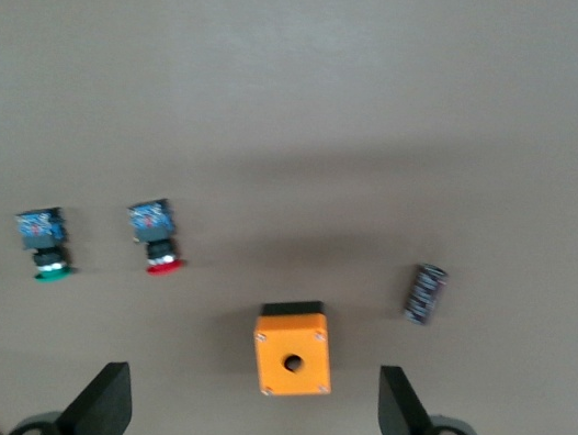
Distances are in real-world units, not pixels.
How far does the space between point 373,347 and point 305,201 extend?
198mm

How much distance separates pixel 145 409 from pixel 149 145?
342mm

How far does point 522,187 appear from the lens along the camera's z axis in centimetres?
44.6

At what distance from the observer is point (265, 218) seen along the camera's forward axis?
1.529 feet

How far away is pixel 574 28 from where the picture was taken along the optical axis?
1.316 ft

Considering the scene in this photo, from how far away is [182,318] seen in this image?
50.5 centimetres

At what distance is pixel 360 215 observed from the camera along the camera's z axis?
461mm

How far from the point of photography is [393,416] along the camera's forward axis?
0.422ft

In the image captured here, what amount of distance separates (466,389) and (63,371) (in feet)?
1.666

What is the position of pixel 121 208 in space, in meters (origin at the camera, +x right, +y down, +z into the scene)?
(-0.186, -0.010, 0.469)

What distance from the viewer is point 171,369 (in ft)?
1.728

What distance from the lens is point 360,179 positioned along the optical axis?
450mm

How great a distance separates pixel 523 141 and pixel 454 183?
79 mm

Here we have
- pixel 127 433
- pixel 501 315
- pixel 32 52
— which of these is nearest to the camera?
pixel 32 52

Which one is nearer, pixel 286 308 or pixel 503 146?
pixel 503 146

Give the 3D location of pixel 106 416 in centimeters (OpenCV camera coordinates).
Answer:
(-5.6, 6.2, 13.0)

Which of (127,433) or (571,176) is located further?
(127,433)

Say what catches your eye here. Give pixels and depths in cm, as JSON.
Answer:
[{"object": "red button", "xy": [155, 241], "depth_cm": 45.2}]
